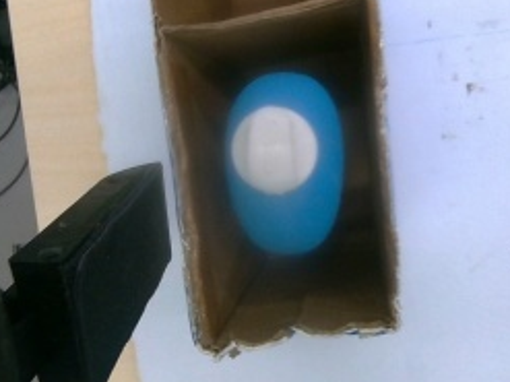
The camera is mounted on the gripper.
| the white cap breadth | 3 centimeters |
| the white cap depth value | 17 centimeters |
